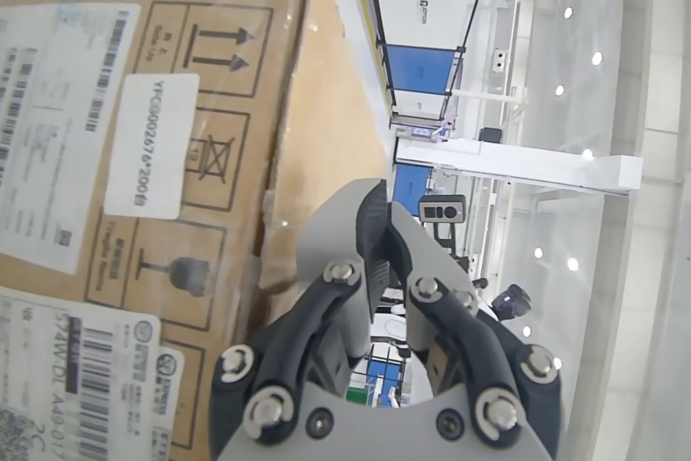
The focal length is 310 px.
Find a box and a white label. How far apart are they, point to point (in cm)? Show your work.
Box: at (283, 120), depth ≈ 10.2 cm
White label: at (157, 106), depth ≈ 10.4 cm
Difference in the image plane ≈ 4.6 cm
Depth difference = 10.4 - 10.2 = 0.2 cm
Straight-line distance = √(difference in the image plane² + depth difference²) = √(4.6² + 0.2²) = 4.6 cm
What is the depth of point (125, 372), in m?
0.095
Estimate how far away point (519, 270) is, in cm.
554.7
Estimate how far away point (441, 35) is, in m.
3.425
